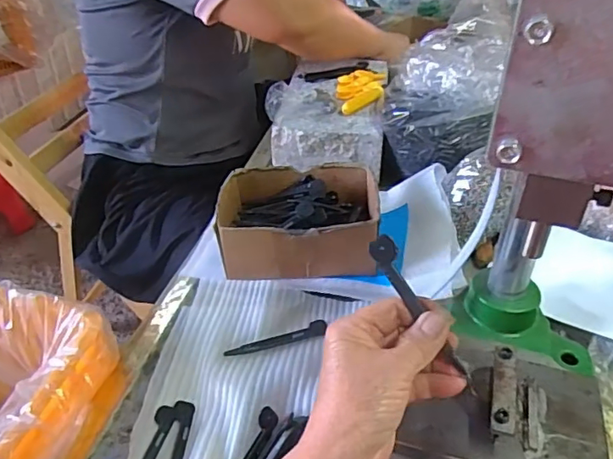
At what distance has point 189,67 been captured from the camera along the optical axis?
0.780 meters

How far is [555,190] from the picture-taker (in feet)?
0.844

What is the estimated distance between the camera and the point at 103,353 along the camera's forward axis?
455 mm

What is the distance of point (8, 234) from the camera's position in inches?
56.31

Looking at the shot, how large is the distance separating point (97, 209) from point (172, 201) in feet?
0.465

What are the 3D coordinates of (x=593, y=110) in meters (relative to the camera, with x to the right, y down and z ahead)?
(0.123, -0.051, 0.228)

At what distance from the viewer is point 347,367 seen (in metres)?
0.299

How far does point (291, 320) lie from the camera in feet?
1.676

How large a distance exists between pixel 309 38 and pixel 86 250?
462 millimetres

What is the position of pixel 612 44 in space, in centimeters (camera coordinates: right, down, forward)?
(12.2, -7.4, 21.1)

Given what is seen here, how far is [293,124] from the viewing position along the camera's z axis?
660mm

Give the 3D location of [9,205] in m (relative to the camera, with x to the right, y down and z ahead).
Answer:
(-0.777, -0.064, 1.378)

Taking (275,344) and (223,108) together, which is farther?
(223,108)

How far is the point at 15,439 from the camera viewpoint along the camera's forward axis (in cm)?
37.7

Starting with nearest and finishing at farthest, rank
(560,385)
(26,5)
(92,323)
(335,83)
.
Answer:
(560,385) → (92,323) → (335,83) → (26,5)

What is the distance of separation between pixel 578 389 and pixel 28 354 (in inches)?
18.30

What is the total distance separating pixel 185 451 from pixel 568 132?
1.111 feet

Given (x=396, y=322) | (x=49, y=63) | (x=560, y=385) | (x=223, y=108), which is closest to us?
(x=396, y=322)

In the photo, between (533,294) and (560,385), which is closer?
(560,385)

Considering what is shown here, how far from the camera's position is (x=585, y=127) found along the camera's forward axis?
23.3 centimetres

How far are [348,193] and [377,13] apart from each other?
23.67 inches

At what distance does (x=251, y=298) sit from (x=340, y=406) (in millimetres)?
243
